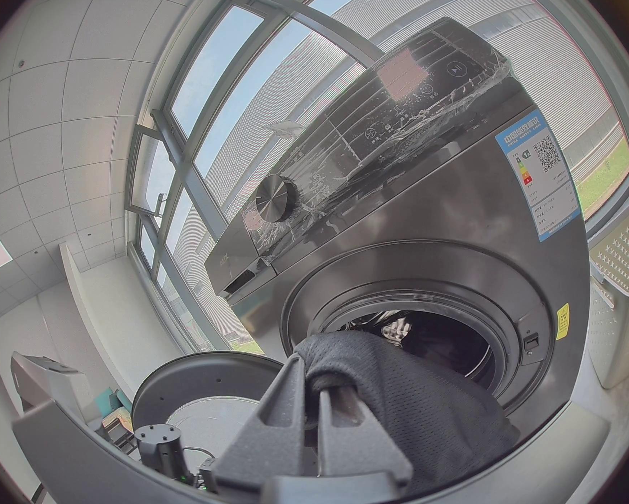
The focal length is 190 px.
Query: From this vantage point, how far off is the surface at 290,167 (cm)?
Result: Around 21.2 cm
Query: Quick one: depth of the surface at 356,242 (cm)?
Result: Around 20.6 cm
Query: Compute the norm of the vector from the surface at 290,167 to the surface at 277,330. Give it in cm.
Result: Around 28.5 cm
